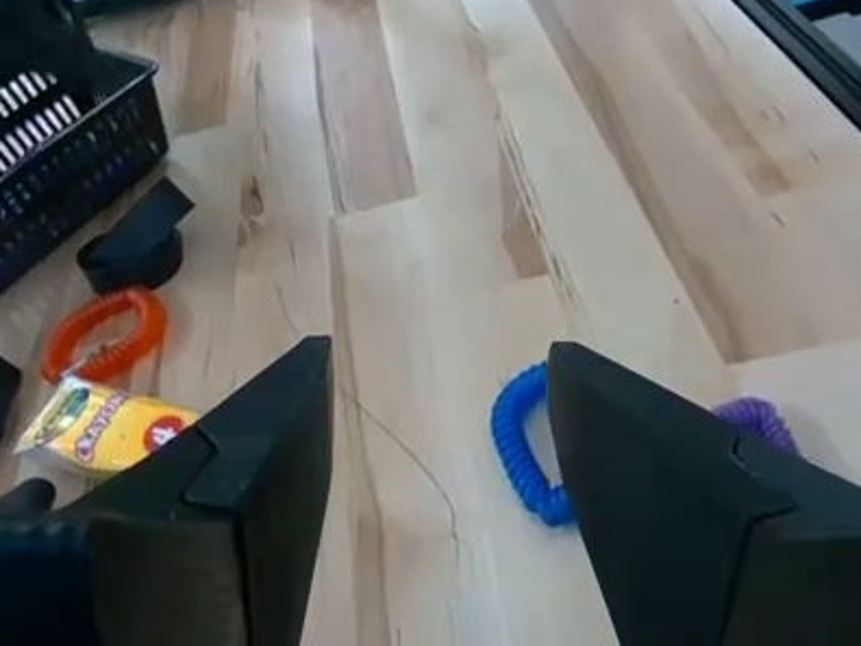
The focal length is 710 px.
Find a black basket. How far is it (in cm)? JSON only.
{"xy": [59, 168], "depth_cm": 34.7}
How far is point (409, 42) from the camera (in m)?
0.422
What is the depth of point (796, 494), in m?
0.062
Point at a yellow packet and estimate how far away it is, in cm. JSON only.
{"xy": [98, 429], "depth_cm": 25.3}
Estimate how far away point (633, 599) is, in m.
0.080
